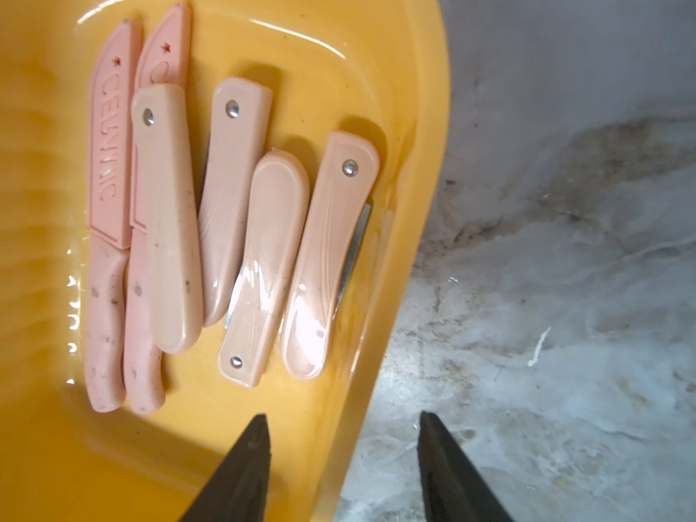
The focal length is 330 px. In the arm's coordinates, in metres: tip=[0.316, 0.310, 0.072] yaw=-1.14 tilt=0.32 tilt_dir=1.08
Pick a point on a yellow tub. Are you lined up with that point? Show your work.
Yellow tub: at (6, 460)
Where the gripper would land: (348, 432)
Gap right in the image ~ -0.158 m
Gap up in the image ~ -0.049 m
Image right, in the arm's axes = (cos(yaw), sin(yaw)) = (cos(-1.14), sin(-1.14)) = (0.418, -0.909)
Image up, in the arm's axes = (-sin(yaw), cos(yaw)) = (0.909, 0.418)
Move = gap right * image right + gap up * image up = -0.158 * (0.418, -0.909) + (-0.049) * (0.909, 0.418) = (-0.111, 0.123) m
Goal = tip + move = (0.316, 0.310) + (-0.111, 0.123) = (0.205, 0.433) m
Distance to move = sqrt((-0.111)**2 + 0.123**2) = 0.166 m
Lined up (within 0.02 m)? 0.166 >= 0.02, so no
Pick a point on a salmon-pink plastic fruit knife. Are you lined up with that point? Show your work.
Salmon-pink plastic fruit knife: at (113, 76)
Where the gripper would land: (348, 432)
Gap right in the image ~ -0.103 m
Gap up in the image ~ 0.104 m
Image right, in the arm's axes = (cos(yaw), sin(yaw)) = (cos(-1.14), sin(-1.14)) = (0.418, -0.909)
Image up, in the arm's axes = (-sin(yaw), cos(yaw)) = (0.909, 0.418)
Move = gap right * image right + gap up * image up = -0.103 * (0.418, -0.909) + 0.104 * (0.909, 0.418) = (0.051, 0.137) m
Goal = tip + move = (0.316, 0.310) + (0.051, 0.137) = (0.367, 0.447) m
Distance to move = sqrt(0.051**2 + 0.137**2) = 0.146 m
Lined up (within 0.02 m)? 0.146 >= 0.02, so no
